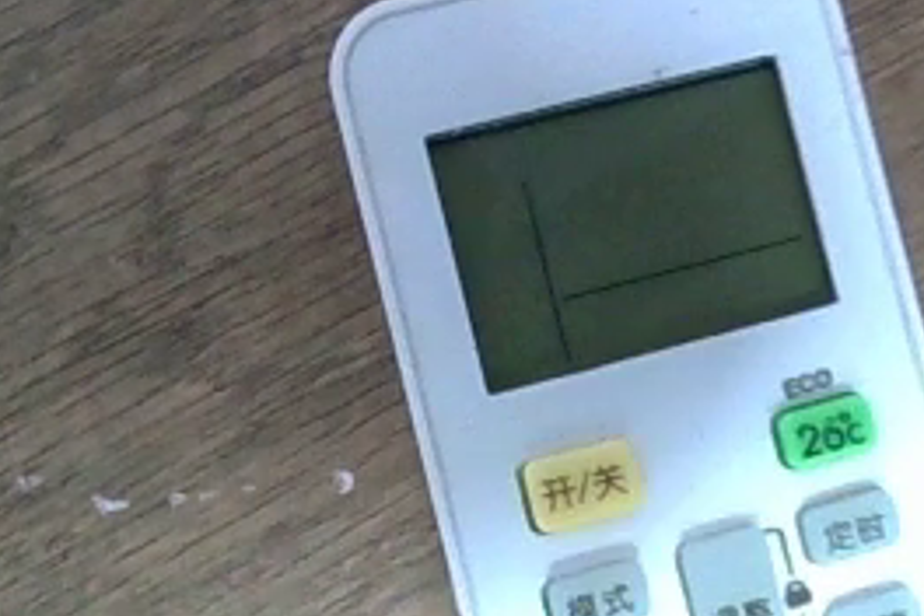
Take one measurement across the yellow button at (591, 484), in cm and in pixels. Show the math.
Real size ≈ 1.2 cm
Edges: (525, 501), (637, 473)
Apparent size = √((637 − 525)² + (501 − 473)²) = 115 px
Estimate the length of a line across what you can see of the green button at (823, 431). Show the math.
Real size ≈ 1.0 cm
Edges: (777, 443), (872, 419)
Apparent size = √((872 − 777)² + (443 − 419)²) = 98 px
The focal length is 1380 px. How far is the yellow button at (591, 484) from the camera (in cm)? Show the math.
Distance = focal length × real size / apparent size = 1380 × 1.2 / 115 = 14.4 cm
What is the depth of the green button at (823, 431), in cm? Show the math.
Distance = focal length × real size / apparent size = 1380 × 1.0 / 98 = 14.1 cm
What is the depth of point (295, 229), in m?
0.15
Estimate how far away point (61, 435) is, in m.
0.15
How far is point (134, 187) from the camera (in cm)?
15.1
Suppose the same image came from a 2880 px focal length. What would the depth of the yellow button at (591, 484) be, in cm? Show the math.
Distance = focal length × real size / apparent size = 2880 × 1.2 / 115 = 30.1 cm
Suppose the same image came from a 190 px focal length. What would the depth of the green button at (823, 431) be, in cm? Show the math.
Distance = focal length × real size / apparent size = 190 × 1.0 / 98 = 1.9 cm
